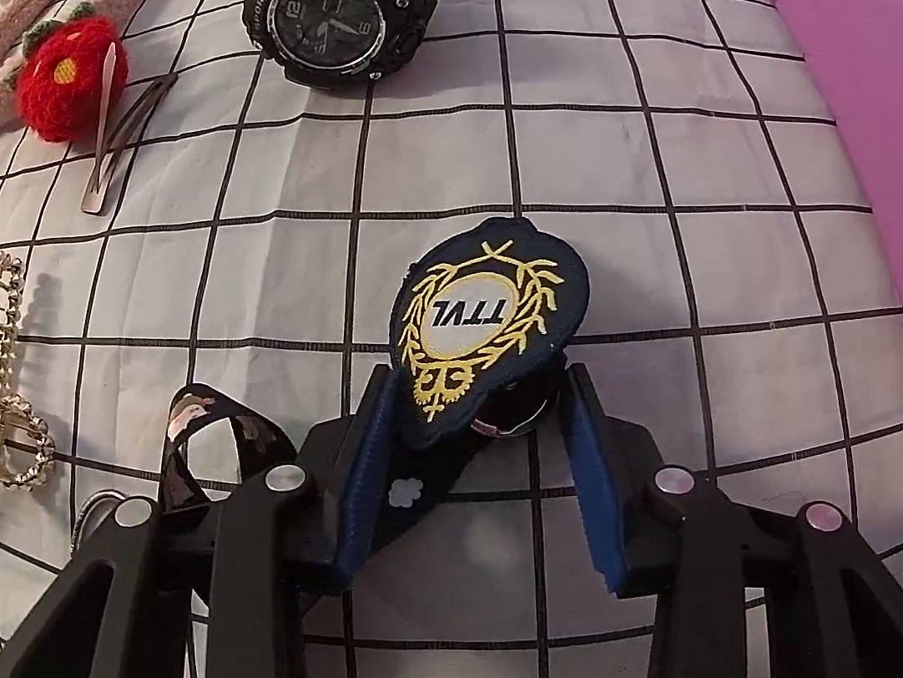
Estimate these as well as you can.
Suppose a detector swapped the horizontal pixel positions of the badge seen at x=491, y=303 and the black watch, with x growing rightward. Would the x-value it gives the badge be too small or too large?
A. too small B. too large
A
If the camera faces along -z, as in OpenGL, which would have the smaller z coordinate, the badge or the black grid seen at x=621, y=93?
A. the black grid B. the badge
A
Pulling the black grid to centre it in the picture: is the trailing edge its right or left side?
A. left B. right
B
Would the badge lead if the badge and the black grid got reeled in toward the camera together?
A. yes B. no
A
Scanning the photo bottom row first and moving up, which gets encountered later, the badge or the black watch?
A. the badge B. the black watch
B
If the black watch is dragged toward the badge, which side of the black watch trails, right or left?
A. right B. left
B
